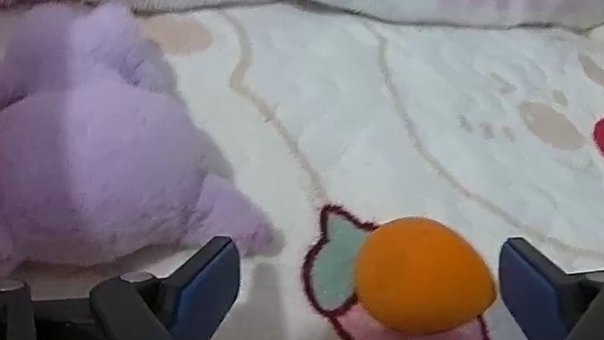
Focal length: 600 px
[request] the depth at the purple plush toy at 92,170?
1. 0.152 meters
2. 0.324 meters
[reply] 1
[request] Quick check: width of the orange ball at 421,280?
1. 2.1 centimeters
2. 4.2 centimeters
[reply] 2
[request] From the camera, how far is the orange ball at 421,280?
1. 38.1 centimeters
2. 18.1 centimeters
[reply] 2
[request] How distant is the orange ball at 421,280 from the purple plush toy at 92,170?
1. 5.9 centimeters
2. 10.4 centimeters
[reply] 2
